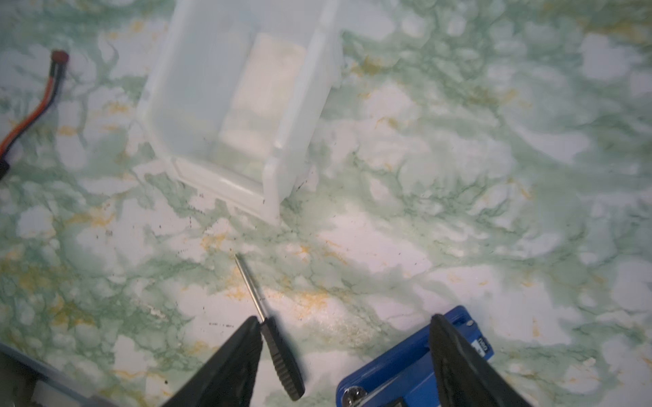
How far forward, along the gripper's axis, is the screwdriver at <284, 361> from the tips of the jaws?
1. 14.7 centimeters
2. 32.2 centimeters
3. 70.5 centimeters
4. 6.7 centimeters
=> 4
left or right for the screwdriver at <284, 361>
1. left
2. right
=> 1
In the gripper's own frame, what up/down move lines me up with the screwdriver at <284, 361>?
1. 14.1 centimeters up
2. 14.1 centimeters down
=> 2
